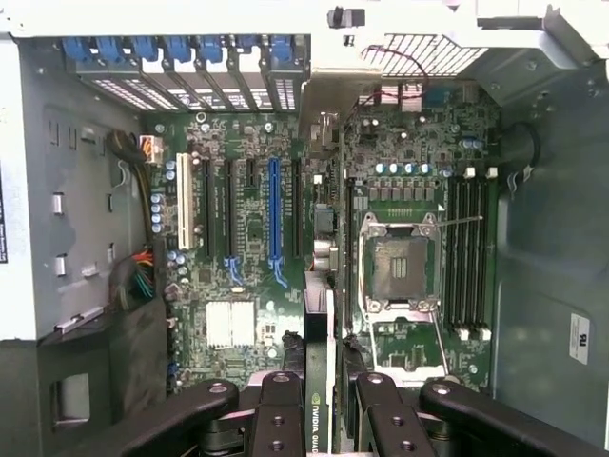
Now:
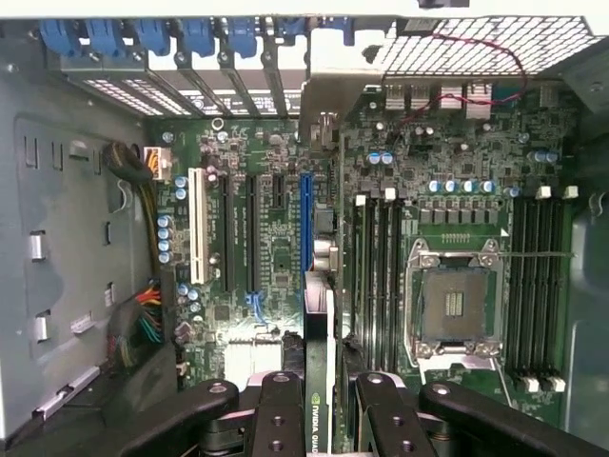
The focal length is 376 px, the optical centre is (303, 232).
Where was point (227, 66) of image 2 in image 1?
[201, 69]
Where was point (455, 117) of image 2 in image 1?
[396, 111]
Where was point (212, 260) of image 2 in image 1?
[196, 230]
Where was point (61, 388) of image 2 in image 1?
[74, 316]
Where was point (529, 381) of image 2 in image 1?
[461, 331]
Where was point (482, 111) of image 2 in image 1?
[414, 106]
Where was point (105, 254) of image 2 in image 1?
[107, 220]
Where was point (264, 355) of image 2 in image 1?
[240, 311]
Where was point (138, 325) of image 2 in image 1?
[134, 280]
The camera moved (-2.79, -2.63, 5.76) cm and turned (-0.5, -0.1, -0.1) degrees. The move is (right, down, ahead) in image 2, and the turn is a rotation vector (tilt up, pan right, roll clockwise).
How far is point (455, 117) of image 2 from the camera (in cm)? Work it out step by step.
Same point in image 1: (396, 111)
Lens distortion: small
Corrected for the turn = (396, 111) rotated by (0.5, 0.1, 0.1) degrees = (397, 107)
Shift in x = 397 - 455 = -58 px
Pixels from centre = 397 - 303 = 94 px
Depth = (focal length × move right - pixels from centre × move ahead) / shift = (376 × (-2.79) - 94 × 5.76) / (-58) = (-1049.04 - 541.44) / (-58) = -1590.48 / (-58) = 27.4 cm
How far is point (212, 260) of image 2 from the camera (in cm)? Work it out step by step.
Same point in image 1: (196, 230)
Lens distortion: small
Corrected for the turn = (196, 230) rotated by (0.5, 0.1, 0.1) degrees = (197, 227)
Shift in y = 227 - 260 = -33 px
Pixels from centre = 227 - 232 = -5 px
Depth = (focal length × move down - pixels from centre × move ahead) / shift = (376 × (-2.63) - (-5) × 5.76) / (-33) = (-988.88 - (-28.8)) / (-33) = -960.08 / (-33) = 29.1 cm
